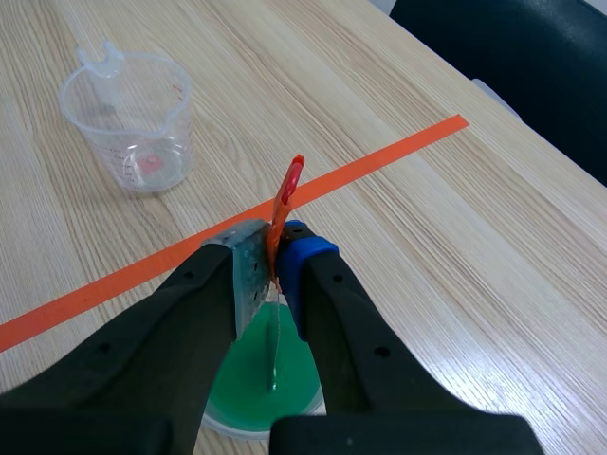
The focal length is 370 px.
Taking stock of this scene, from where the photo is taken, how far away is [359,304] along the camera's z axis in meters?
0.08

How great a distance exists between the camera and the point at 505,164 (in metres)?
0.39

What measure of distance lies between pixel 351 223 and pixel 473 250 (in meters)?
0.11

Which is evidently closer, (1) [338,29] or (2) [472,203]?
(2) [472,203]

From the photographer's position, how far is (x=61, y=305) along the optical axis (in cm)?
27.3

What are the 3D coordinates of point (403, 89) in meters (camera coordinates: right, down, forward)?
(0.113, -0.163, 0.443)

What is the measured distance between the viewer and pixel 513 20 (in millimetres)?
482

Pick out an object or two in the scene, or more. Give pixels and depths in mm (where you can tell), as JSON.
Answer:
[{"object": "red clip", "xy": [287, 194]}, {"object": "green liquid", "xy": [261, 379], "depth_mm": 242}]

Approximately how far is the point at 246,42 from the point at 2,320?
39.0 cm

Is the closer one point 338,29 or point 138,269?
point 138,269

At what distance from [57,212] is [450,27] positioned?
0.55 meters

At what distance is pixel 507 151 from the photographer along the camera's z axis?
402mm

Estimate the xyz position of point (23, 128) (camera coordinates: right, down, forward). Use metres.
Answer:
(-0.281, -0.095, 0.359)

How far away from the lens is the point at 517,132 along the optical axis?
420 millimetres

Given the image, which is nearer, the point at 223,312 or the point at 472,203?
the point at 223,312

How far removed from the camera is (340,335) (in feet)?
0.24

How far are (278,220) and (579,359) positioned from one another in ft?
0.97

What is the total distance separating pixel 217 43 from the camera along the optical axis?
0.46 m
